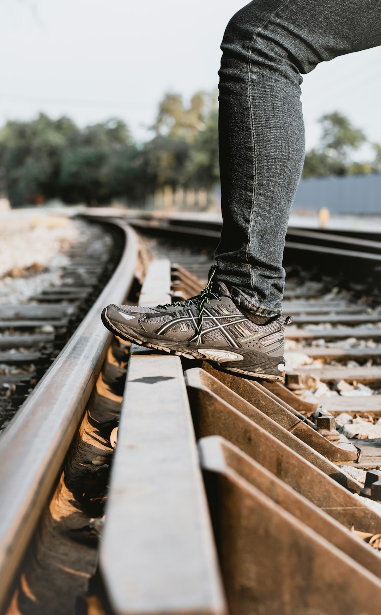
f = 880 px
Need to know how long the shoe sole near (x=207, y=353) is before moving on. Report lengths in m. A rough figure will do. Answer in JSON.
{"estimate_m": 0.3}
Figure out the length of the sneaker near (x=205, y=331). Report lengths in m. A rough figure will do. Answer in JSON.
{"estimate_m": 0.3}
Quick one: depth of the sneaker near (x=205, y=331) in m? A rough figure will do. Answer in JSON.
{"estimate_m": 1.3}
